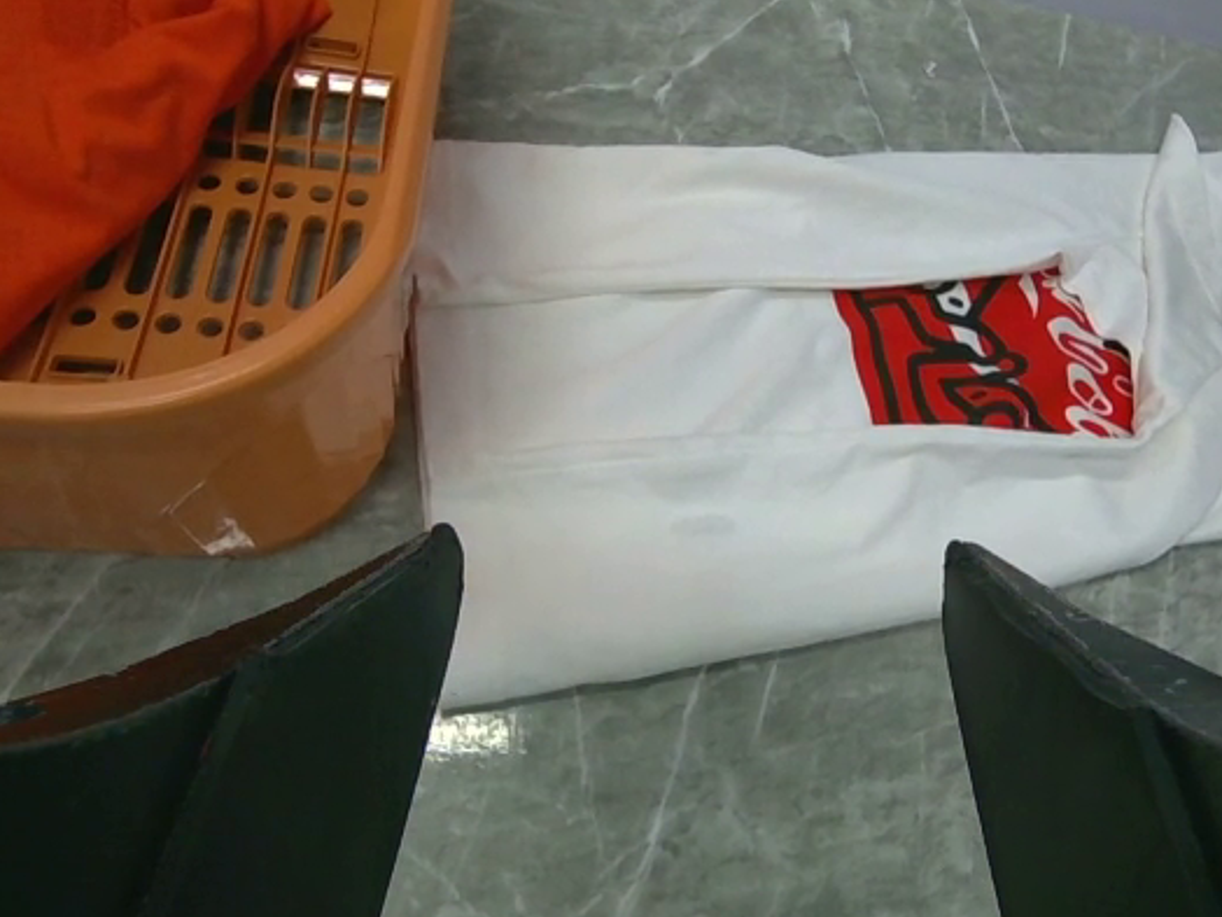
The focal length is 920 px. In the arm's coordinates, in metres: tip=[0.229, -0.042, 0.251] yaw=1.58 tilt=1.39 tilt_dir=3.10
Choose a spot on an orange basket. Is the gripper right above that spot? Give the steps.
Orange basket: at (197, 402)
Going straight down, the gripper lands at: (560, 779)
Gap right in the picture ≈ -0.107 m
Gap up in the picture ≈ 0.055 m
Picture right, in the arm's axes = (cos(yaw), sin(yaw)) = (cos(1.58), sin(1.58)) = (-0.009, 1.000)
Picture up, in the arm's axes = (-sin(yaw), cos(yaw)) = (-1.000, -0.009)
Move = gap right · picture right + gap up · picture up = -0.107 · (-0.009, 1.000) + 0.055 · (-1.000, -0.009) = (-0.054, -0.107) m
Goal = tip + move = (0.229, -0.042) + (-0.054, -0.107) = (0.175, -0.149) m
Length of the move = √((-0.054)² + (-0.107)²) = 0.120 m
Lined up (within 0.02 m)? 0.120 ≥ 0.02, so no
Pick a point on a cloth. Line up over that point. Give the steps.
Cloth: at (670, 479)
Going straight down, the gripper lands at: (560, 779)
Gap right in the picture ≈ 0.035 m
Gap up in the picture ≈ 0.130 m
Picture right, in the arm's axes = (cos(yaw), sin(yaw)) = (cos(1.58), sin(1.58)) = (-0.009, 1.000)
Picture up, in the arm's axes = (-sin(yaw), cos(yaw)) = (-1.000, -0.009)
Move = gap right · picture right + gap up · picture up = 0.035 · (-0.009, 1.000) + 0.130 · (-1.000, -0.009) = (-0.130, 0.034) m
Goal = tip + move = (0.229, -0.042) + (-0.130, 0.034) = (0.099, -0.008) m
Length of the move = √((-0.130)² + 0.034²) = 0.134 m
Lined up to begin with (within 0.02 m)? 0.134 ≥ 0.02, so no
